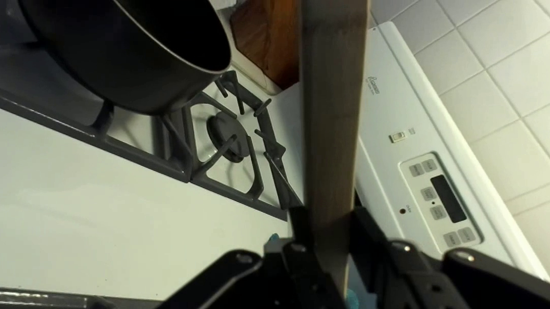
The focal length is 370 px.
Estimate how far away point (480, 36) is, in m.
0.66
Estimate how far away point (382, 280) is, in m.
0.13
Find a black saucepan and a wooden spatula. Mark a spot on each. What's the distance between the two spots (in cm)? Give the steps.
Black saucepan: at (130, 53), depth ≈ 29.3 cm
Wooden spatula: at (334, 128), depth ≈ 13.4 cm
Offset in the image plane ≈ 15.4 cm
Depth offset = 29.3 − 13.4 = 15.9 cm
Total distance = √(offset in the image plane² + depth offset²) = √(15.4² + 15.9²) = 22.1 cm
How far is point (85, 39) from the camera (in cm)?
29.0
